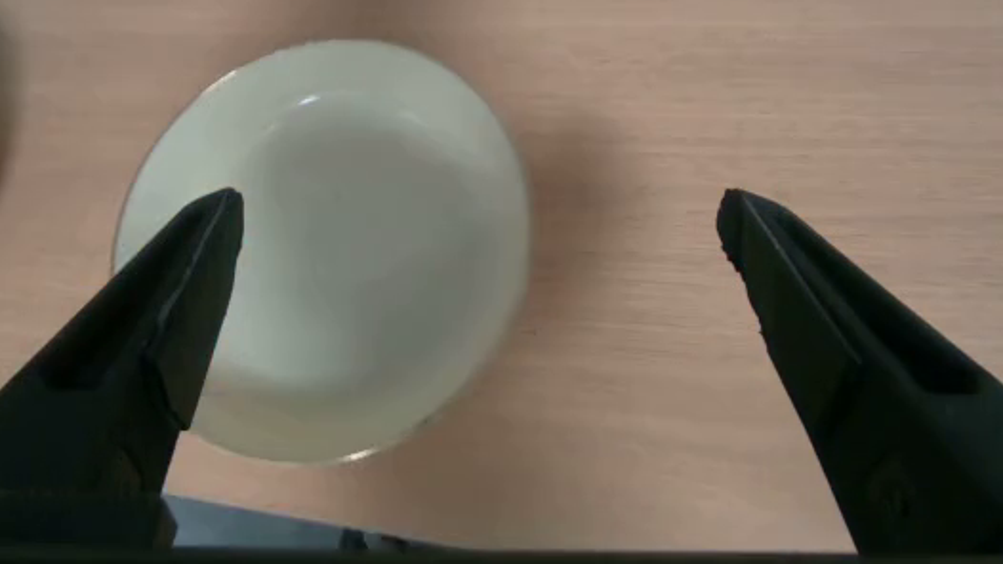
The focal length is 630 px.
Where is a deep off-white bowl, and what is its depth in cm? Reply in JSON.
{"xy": [355, 141], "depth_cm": 25.3}
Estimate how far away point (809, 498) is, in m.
0.187
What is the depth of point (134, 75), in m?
0.287
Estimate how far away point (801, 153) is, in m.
0.226
